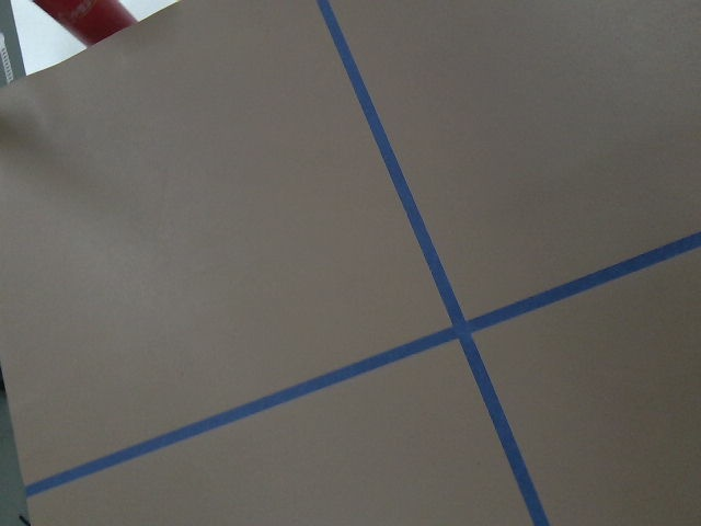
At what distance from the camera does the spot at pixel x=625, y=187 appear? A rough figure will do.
About 37 cm.
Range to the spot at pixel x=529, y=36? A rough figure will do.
41 cm, roughly.
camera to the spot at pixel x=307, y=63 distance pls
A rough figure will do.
44 cm from the camera.
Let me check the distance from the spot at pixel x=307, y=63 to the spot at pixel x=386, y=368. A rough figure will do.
Around 27 cm, point to point.
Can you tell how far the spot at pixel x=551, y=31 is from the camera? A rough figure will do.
Looks like 40 cm.
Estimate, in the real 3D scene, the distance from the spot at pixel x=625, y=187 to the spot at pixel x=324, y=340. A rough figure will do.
roughly 25 cm
